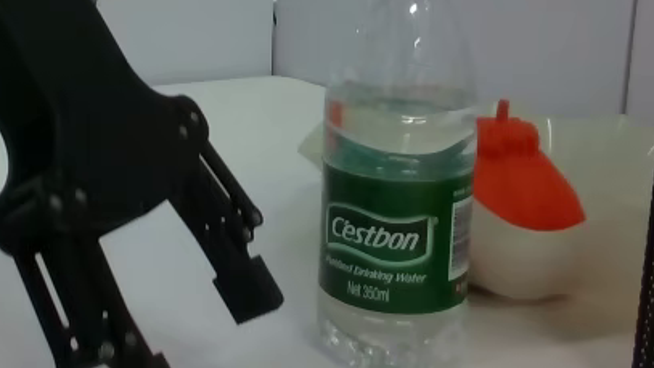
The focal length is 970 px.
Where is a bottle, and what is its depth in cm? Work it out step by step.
Pixel: (400, 95)
Edges: (325, 146), (475, 151)
Size in pixels = √((475 - 325)² + (151 - 146)²) = 150 px
Actual size ≈ 5.6 cm
Distance = focal length × actual size / size in pixels = 970 × 5.6 / 150 = 36.2 cm
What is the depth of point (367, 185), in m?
0.368
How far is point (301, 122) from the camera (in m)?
0.815
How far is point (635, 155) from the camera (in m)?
0.542
